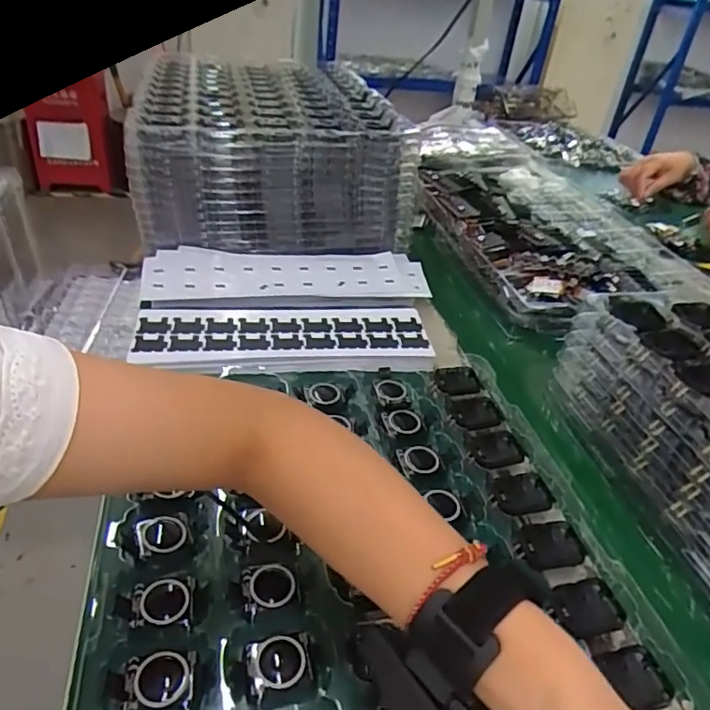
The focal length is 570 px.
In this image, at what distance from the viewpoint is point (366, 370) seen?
1.837ft

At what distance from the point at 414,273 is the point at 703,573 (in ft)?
1.433

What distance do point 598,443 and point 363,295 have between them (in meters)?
0.297

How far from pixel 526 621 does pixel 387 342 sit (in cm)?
37.7

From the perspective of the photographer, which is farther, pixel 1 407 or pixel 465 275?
pixel 465 275

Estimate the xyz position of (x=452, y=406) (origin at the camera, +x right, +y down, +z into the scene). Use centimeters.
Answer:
(8.8, 4.7, 51.0)

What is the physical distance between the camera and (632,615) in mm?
355

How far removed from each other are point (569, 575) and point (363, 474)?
187mm

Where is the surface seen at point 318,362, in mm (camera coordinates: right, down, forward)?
(-36, 7, 557)

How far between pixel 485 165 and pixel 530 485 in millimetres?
890

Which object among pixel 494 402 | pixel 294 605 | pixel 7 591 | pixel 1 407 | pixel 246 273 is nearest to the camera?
pixel 1 407

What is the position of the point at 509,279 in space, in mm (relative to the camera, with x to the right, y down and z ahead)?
(194, -95, 715)

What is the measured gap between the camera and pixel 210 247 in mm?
705

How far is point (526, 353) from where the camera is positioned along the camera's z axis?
70.5 cm

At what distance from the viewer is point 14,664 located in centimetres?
111.2

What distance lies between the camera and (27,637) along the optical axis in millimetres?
1130

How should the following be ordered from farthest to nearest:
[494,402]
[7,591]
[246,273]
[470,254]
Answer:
[7,591]
[470,254]
[246,273]
[494,402]

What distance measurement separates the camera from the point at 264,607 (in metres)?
0.346

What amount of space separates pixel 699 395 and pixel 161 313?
0.489 m

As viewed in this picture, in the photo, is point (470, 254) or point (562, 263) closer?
point (562, 263)

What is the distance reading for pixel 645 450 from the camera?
45.3cm

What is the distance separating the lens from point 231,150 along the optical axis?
64.1 centimetres

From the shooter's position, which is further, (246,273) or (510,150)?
(510,150)
